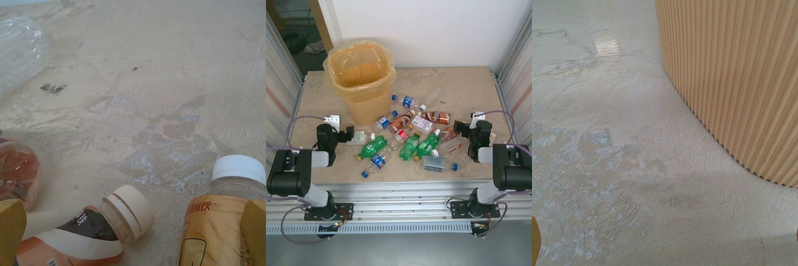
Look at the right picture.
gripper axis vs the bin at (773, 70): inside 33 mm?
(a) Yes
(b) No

(b) No

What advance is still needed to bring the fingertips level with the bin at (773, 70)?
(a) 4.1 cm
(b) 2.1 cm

(a) 4.1 cm

